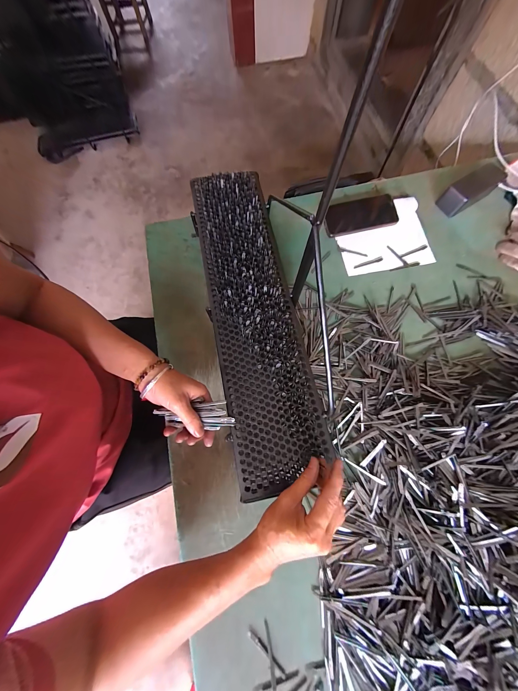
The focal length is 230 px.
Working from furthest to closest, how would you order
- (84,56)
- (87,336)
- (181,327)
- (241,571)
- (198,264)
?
1. (84,56)
2. (198,264)
3. (181,327)
4. (87,336)
5. (241,571)

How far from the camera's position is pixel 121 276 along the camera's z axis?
1.235m

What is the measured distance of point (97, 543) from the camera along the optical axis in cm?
85.9

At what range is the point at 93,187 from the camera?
147.6 centimetres

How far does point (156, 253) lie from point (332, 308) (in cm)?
40.5

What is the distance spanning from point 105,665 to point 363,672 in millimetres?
332

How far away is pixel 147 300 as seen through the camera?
121.4cm

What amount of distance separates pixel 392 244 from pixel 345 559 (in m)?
0.599

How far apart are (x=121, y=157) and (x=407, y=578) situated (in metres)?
2.341

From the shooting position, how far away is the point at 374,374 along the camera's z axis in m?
0.427

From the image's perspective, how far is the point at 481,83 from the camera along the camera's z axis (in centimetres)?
72.1

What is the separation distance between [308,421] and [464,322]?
0.384 metres

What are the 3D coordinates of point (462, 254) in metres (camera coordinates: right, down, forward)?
(0.450, -0.202, 0.505)

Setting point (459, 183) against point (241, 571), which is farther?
point (459, 183)

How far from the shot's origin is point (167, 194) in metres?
1.380

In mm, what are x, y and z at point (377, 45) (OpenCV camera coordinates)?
(66, -166, 127)

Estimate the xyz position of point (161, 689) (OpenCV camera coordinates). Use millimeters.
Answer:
(-335, 1186, 789)

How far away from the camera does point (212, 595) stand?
25.1 cm

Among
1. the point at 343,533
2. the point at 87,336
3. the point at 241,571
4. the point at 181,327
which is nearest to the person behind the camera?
the point at 241,571

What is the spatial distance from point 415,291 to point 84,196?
6.371ft

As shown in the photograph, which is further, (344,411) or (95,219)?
(95,219)

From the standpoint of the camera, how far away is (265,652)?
1.059 ft

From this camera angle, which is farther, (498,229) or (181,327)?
(498,229)
